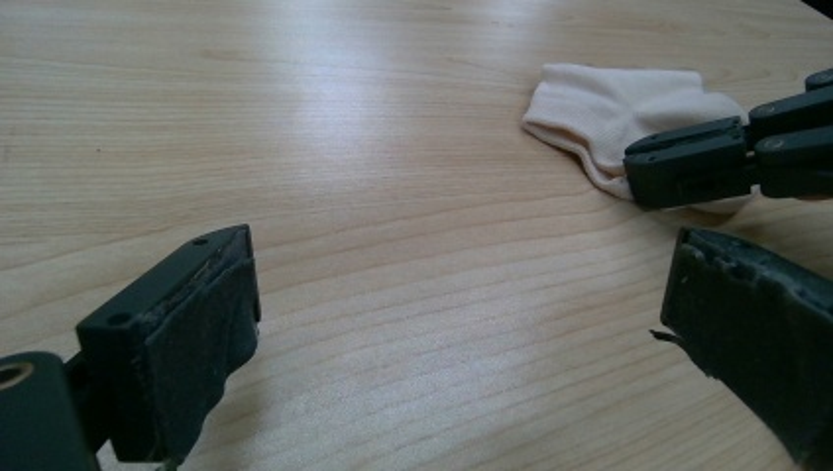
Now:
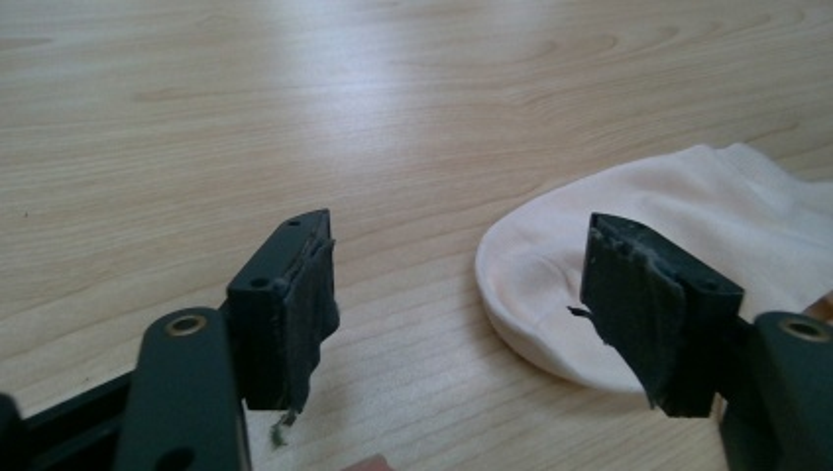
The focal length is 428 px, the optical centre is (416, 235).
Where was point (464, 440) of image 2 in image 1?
[552, 411]
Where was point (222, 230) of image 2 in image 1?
[302, 190]
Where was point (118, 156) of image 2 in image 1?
[191, 106]
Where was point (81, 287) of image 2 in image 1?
[161, 228]
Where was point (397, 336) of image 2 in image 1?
[481, 309]
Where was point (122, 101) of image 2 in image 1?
[191, 55]
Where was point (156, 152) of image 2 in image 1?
[229, 108]
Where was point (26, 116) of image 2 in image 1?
[92, 56]
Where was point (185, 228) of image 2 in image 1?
[265, 184]
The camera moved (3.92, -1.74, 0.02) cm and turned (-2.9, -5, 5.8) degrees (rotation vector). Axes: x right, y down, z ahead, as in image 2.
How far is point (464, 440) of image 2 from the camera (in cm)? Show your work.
In image 1: (552, 411)
Lens distortion: small
Corrected for the turn = (552, 411) rotated by (2.9, 5, -5.8) degrees = (608, 375)
Disparity in x = 608 - 464 = 144 px
Pixels from centre = 608 - 416 = 192 px
Depth = (focal length · move right - pixels from centre · move ahead) / disparity = (428 · 3.92 - 192 · 0.02) / 144 = (1677.76 - 3.84) / 144 = 1673.92 / 144 = 11.6 cm
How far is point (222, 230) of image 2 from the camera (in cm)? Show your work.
In image 1: (302, 190)
Lens distortion: small
Corrected for the turn = (302, 190) rotated by (2.9, 5, -5.8) degrees = (336, 179)
Disparity in x = 336 - 222 = 114 px
Pixels from centre = 336 - 416 = -80 px
Depth = (focal length · move right - pixels from centre · move ahead) / disparity = (428 · 3.92 - (-80) · 0.02) / 114 = (1677.76 - (-1.6)) / 114 = 1679.36 / 114 = 14.7 cm
